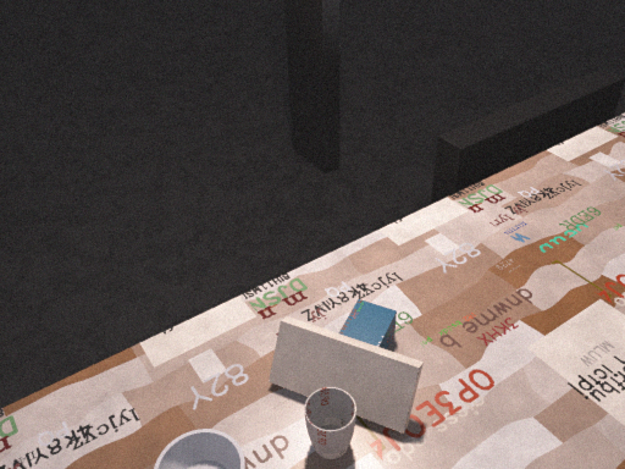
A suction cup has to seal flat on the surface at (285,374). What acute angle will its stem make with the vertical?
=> 59 deg
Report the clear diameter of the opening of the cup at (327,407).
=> 49 mm
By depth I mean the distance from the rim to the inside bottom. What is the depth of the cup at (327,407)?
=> 56 mm
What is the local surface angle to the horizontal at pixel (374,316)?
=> 0 deg
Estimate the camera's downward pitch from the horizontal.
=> 39 deg
